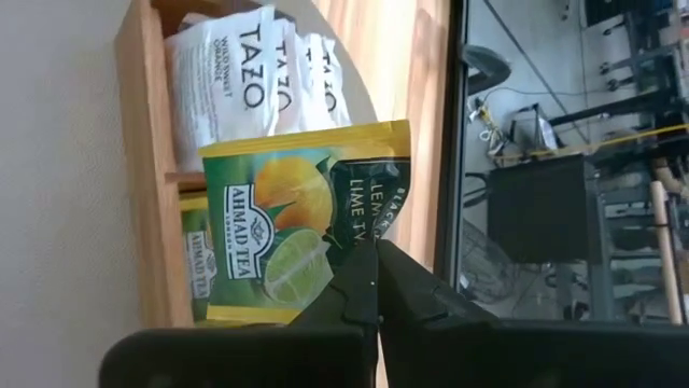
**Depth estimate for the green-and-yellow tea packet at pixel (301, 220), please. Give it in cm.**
about 11.6 cm

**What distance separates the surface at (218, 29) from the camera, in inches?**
about 5.9 in

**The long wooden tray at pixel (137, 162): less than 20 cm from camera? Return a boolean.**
true

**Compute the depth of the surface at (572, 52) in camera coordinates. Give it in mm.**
about 4236 mm

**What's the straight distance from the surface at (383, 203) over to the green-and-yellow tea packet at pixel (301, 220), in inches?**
about 1.1 in

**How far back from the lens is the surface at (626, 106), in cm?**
about 257.6 cm

